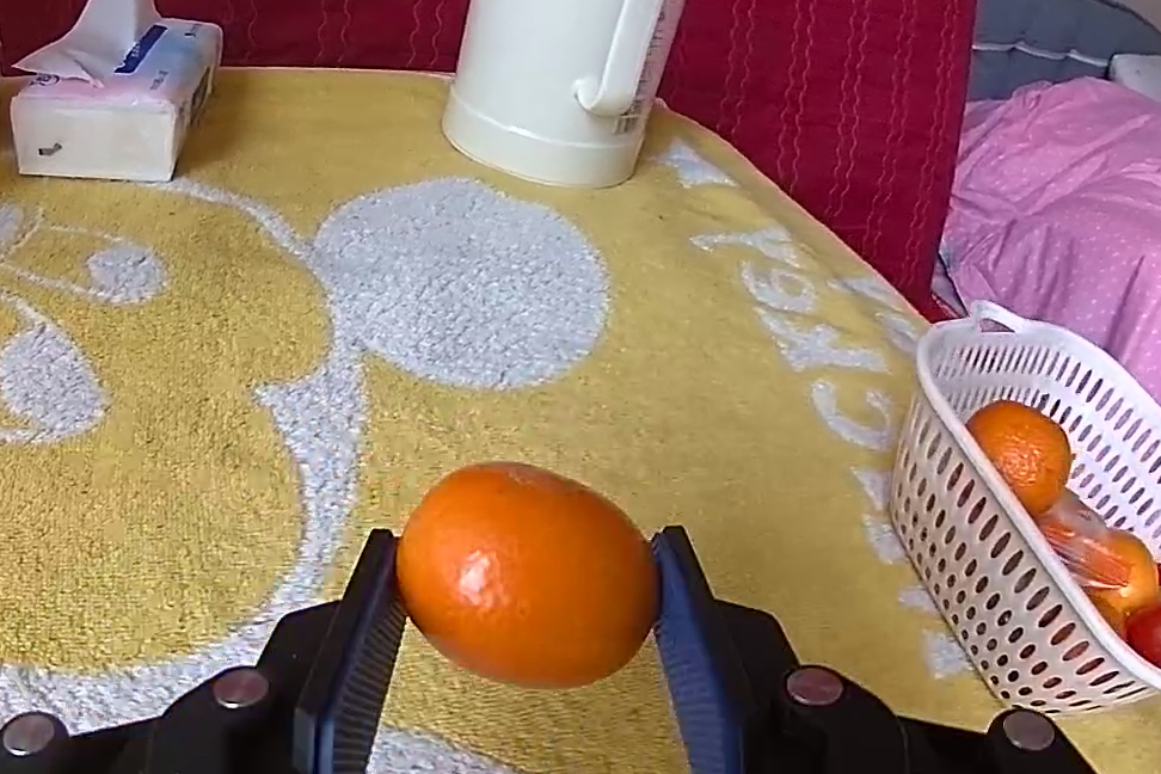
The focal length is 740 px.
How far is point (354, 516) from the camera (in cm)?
21.4
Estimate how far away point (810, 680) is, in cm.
7.8
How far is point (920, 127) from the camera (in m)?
0.999
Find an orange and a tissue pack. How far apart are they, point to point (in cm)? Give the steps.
Orange: at (523, 576), depth: about 10.0 cm
Tissue pack: at (112, 102), depth: about 30.1 cm
Difference across the image: about 25.3 cm
Depth difference = 30.1 - 10.0 = 20.1 cm
Total distance = sqrt(difference across the image^2 + depth difference^2) = sqrt(25.3^2 + 20.1^2) = 32.3 cm
